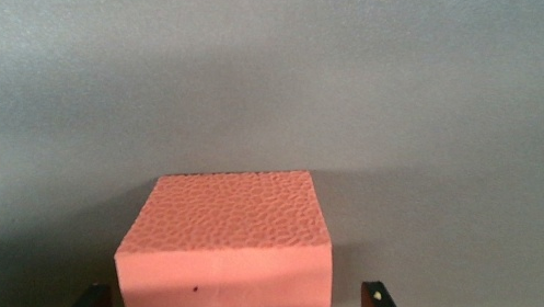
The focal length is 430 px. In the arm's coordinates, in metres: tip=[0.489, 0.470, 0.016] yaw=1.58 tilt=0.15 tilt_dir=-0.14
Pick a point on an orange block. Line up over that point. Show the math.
Orange block: pixel (226, 297)
Spot straight below the gripper: (238, 288)
Offset right in the picture ≈ 0.000 m
Offset up in the picture ≈ 0.026 m (measured in the arm's xy plane; from this camera angle, the point appears below the landing spot)
Picture right, in the arm's axes = (cos(yaw), sin(yaw)) = (cos(1.58), sin(1.58)) = (-0.009, 1.000)
Picture up, in the arm's axes = (-sin(yaw), cos(yaw)) = (-1.000, -0.009)
Move = offset right · picture right + offset up · picture up = 0.000 · (-0.009, 1.000) + 0.026 · (-1.000, -0.009) = (-0.026, 0.000) m
Target = tip + move = (0.489, 0.470) + (-0.026, 0.000) = (0.463, 0.470) m
Length of the move = √((-0.026)² + 0.000²) = 0.026 m
Already lined up (within 0.02 m)? 0.026 ≥ 0.02, so no
